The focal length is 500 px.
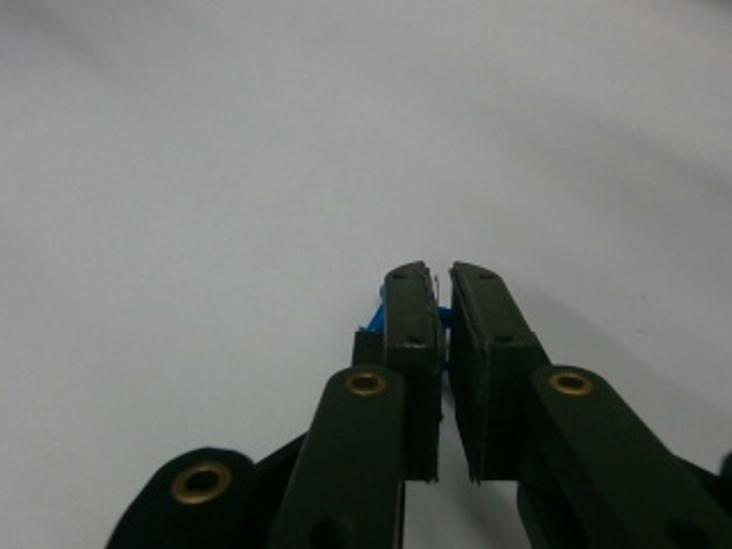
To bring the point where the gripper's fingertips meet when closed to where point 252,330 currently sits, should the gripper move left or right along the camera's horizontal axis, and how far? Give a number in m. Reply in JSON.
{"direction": "left", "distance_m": 0.044}

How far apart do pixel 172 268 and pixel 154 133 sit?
57 millimetres

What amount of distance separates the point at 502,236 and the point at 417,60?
0.078m

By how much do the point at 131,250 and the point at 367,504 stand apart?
12.0 cm

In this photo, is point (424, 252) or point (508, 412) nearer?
point (508, 412)

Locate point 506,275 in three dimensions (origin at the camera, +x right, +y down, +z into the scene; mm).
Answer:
(35, 0, 122)

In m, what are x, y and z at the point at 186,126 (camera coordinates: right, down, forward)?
(-0.059, -0.049, 0.169)

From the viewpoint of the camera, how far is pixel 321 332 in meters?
0.122

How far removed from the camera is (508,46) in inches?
6.50

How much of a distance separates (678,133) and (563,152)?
0.108ft

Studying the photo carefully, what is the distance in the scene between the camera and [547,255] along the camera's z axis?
12.3 centimetres

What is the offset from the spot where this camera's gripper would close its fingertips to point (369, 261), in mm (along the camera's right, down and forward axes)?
(-15, -10, 19)

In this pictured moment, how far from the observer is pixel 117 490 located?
11.1 cm

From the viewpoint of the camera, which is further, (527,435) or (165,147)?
(165,147)

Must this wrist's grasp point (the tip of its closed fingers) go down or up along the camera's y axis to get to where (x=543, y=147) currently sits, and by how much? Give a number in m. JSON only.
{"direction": "up", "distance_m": 0.043}

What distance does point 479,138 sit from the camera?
146 mm

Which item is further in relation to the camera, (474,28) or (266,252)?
(474,28)

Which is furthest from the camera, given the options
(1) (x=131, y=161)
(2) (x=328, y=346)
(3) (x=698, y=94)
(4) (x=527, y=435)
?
(1) (x=131, y=161)

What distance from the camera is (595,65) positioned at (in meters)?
0.154

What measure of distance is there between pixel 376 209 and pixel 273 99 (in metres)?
0.061

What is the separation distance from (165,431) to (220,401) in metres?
0.014

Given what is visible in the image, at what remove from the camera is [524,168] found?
5.43 inches

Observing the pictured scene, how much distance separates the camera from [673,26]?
158mm

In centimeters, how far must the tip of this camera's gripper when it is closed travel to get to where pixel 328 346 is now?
2.8

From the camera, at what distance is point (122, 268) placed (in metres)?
0.142

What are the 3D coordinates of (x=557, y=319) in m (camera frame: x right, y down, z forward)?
(0.045, 0.010, 0.114)

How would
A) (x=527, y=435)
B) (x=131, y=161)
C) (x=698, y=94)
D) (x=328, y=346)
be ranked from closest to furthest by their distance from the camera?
(x=527, y=435), (x=328, y=346), (x=698, y=94), (x=131, y=161)
